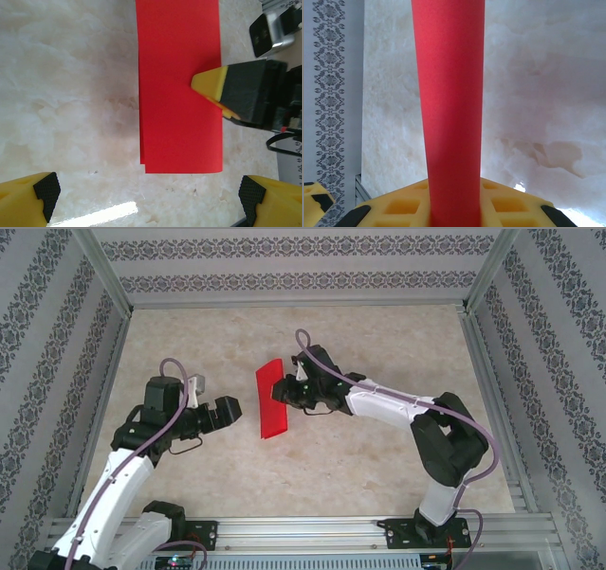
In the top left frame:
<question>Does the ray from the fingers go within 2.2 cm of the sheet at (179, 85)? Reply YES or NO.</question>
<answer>NO</answer>
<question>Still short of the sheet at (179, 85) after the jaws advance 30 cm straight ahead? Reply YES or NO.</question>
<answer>NO</answer>
